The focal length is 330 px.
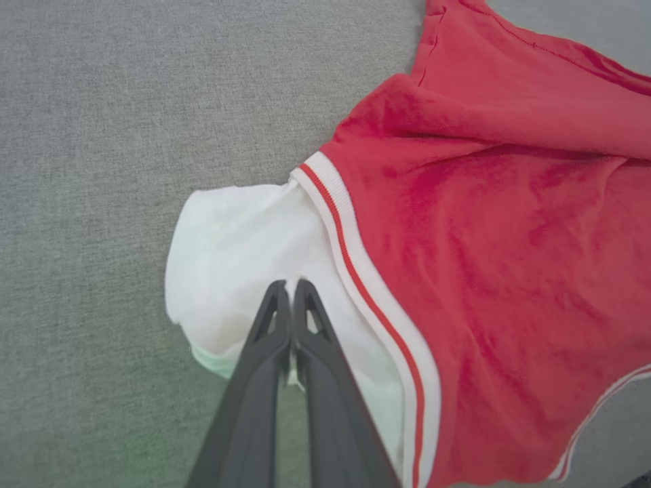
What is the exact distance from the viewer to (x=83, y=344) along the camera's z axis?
0.118m

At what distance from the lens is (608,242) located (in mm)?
187

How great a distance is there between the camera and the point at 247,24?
0.665 ft

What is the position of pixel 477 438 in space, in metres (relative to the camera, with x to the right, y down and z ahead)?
(0.058, 0.075, 0.134)

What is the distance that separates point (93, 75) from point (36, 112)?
0.117 ft

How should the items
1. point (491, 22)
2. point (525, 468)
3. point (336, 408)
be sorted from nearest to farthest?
point (336, 408), point (525, 468), point (491, 22)

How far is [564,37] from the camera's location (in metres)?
0.272

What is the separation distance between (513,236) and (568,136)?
0.230 ft

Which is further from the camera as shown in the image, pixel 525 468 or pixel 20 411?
pixel 525 468

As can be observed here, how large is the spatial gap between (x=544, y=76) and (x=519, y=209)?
5.45 inches

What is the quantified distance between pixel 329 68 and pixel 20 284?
0.188 m

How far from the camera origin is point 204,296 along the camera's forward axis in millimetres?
122

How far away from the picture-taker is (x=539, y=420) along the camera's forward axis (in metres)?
0.144

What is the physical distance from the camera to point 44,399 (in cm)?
10.9

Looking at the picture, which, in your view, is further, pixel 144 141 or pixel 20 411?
pixel 144 141

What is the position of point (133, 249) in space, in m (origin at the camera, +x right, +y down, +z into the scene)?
(-0.081, 0.002, 0.133)

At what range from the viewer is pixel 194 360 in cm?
12.5

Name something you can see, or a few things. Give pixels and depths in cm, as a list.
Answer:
- garment [508,238]: 17.2 cm
